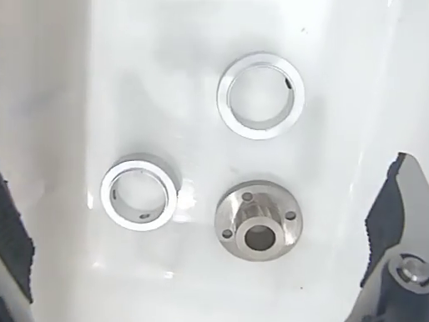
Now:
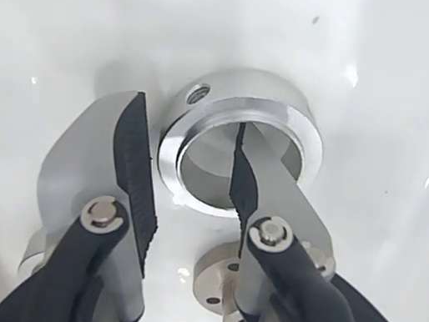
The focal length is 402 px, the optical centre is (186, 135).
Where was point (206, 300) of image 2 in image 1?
[222, 233]
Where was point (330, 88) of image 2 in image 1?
[310, 67]
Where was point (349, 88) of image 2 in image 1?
[320, 69]
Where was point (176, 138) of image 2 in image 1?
[229, 78]
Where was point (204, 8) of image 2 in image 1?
[251, 16]
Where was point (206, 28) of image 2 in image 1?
[251, 26]
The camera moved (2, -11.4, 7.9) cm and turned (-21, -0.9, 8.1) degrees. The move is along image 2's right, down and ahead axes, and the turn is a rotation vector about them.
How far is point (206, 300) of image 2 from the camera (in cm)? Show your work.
In image 1: (222, 233)
Lens distortion: small
With the camera's turn undone = (222, 233) rotated by (21, 0.9, -8.1) degrees = (231, 78)
Disparity in y = 78 - 300 = -222 px
Pixels from centre = 78 - 135 = -57 px
Depth = (focal length * move down - pixels from centre * move ahead) / disparity = (402 * (-11.4) - (-57) * 7.9) / (-222) = (-4582.8 - (-450.3)) / (-222) = -4132.5 / (-222) = 18.6 cm
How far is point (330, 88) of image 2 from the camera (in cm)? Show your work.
In image 1: (310, 67)
Lens distortion: small
With the camera's turn undone = (310, 67) rotated by (21, 0.9, -8.1) degrees = (313, -125)
Disparity in y = -125 - 88 = -213 px
Pixels from centre = -125 - 135 = -260 px
Depth = (focal length * move down - pixels from centre * move ahead) / disparity = (402 * (-11.4) - (-260) * 7.9) / (-213) = (-4582.8 - (-2054)) / (-213) = -2528.8 / (-213) = 11.9 cm
